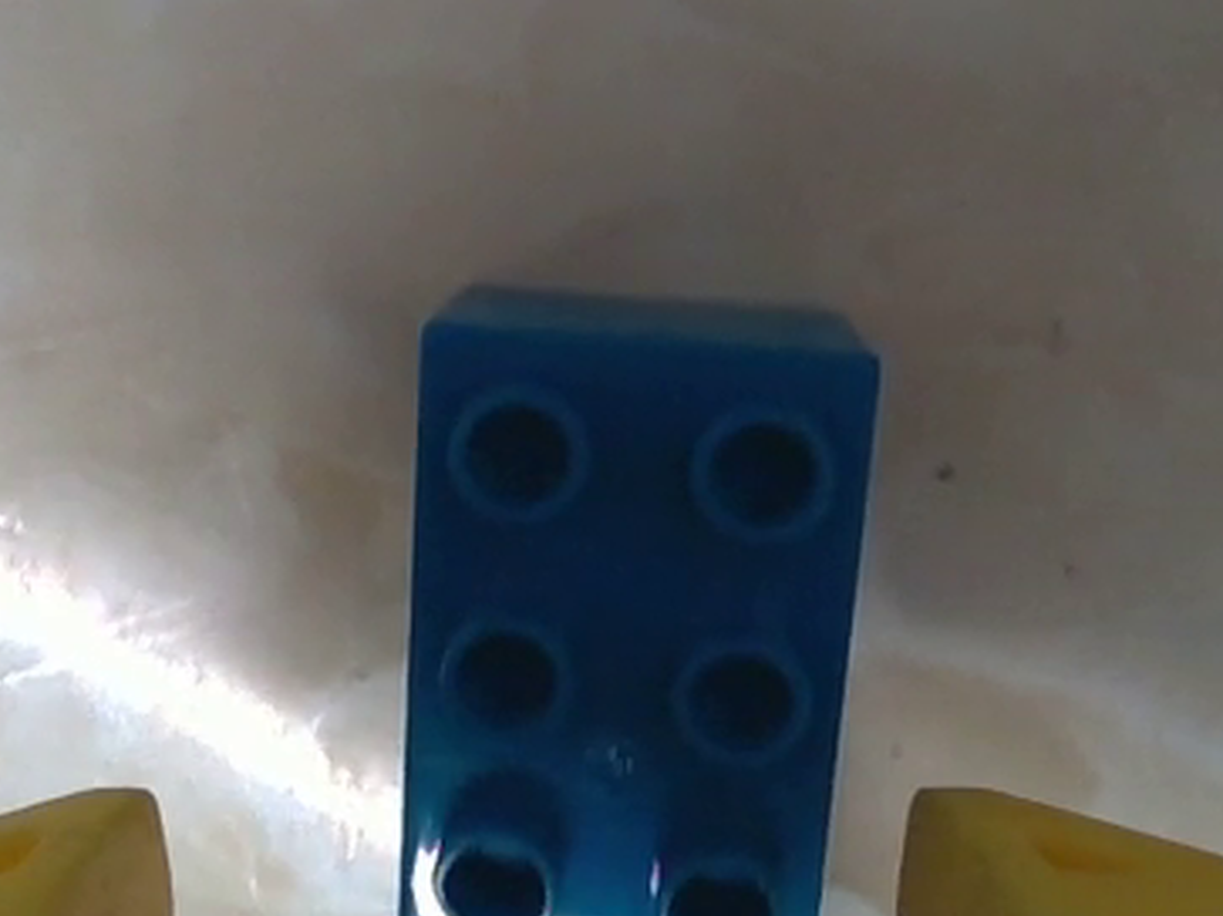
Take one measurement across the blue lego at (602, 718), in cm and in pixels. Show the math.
Real span ≈ 3.1 cm
Endpoints: (407, 705), (838, 735)
Span in the image = √((838 − 407)² + (735 − 705)²) = 432 px
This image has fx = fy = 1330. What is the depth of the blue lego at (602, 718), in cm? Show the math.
Depth = focal length × real span / span in the image = 1330 × 3.1 / 432 = 9.5 cm
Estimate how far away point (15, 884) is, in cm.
7.5
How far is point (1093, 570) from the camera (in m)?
0.109
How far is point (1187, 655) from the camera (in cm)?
11.0
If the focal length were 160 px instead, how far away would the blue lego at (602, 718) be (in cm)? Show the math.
Depth = focal length × real span / span in the image = 160 × 3.1 / 432 = 1.1 cm
